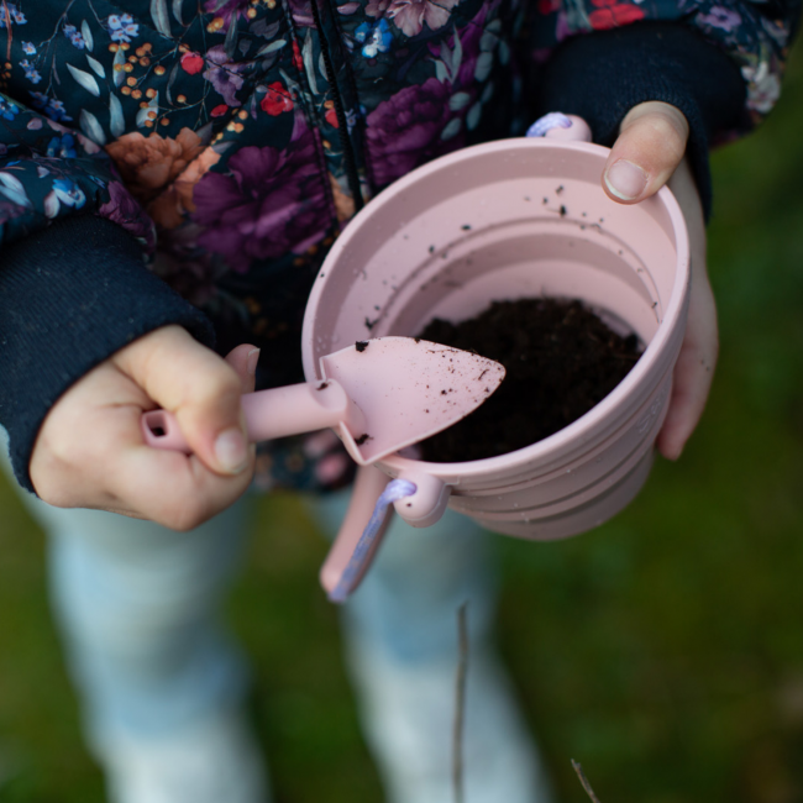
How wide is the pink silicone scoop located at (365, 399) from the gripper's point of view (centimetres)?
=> It's about 3.9 centimetres across.
